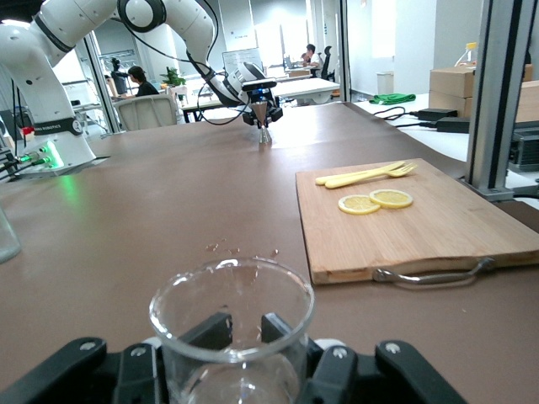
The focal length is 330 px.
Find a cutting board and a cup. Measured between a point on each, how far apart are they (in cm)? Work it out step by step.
Cutting board: pixel (451, 227), depth ≈ 36.9 cm
Cup: pixel (216, 313), depth ≈ 14.1 cm
Offset in the image plane ≈ 23.0 cm
Depth offset = 36.9 − 14.1 = 22.8 cm
Total distance = √(offset in the image plane² + depth offset²) = √(23.0² + 22.8²) = 32.4 cm
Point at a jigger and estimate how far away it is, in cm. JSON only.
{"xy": [258, 107], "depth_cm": 96.3}
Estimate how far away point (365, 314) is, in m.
0.29
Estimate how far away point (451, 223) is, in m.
0.38
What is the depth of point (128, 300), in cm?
35.1
